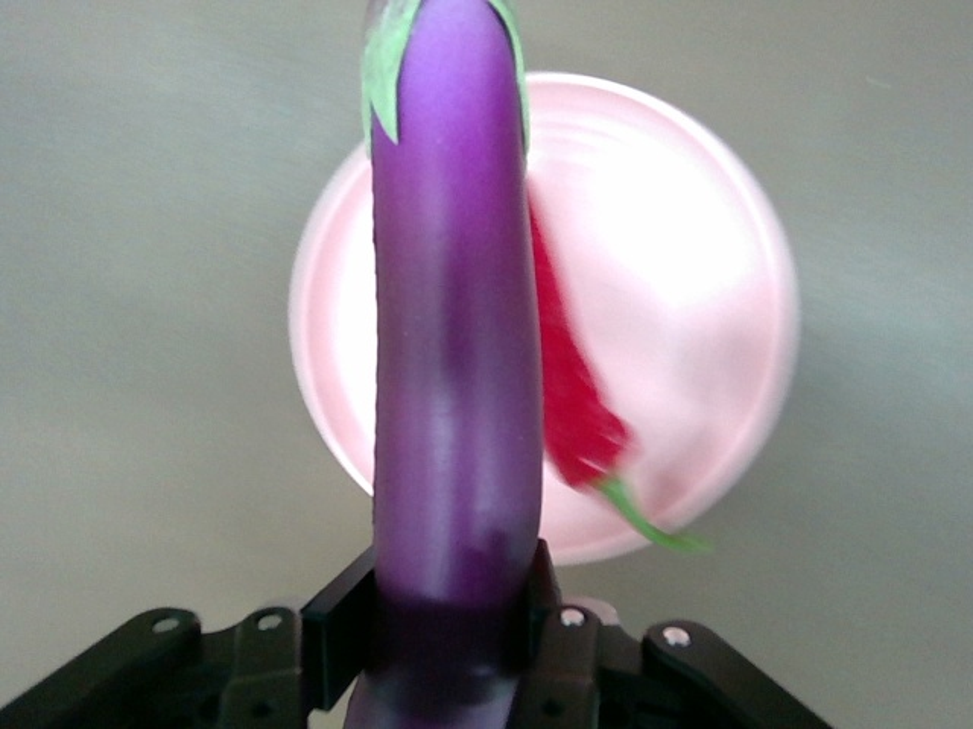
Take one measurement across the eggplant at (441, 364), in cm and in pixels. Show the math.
Physical span: about 3.6 cm
Opposite edges: (377, 363), (538, 367)
Span in pixels = sqrt((538 - 377)^2 + (367 - 363)^2) = 161 px
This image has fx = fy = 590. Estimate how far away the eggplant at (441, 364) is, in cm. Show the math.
Depth = focal length * physical span / span in pixels = 590 * 3.6 / 161 = 13.2 cm
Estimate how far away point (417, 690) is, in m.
0.124
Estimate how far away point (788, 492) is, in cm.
27.5
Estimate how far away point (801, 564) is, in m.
0.283
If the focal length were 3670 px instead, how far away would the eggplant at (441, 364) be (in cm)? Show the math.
Depth = focal length * physical span / span in pixels = 3670 * 3.6 / 161 = 82.1 cm
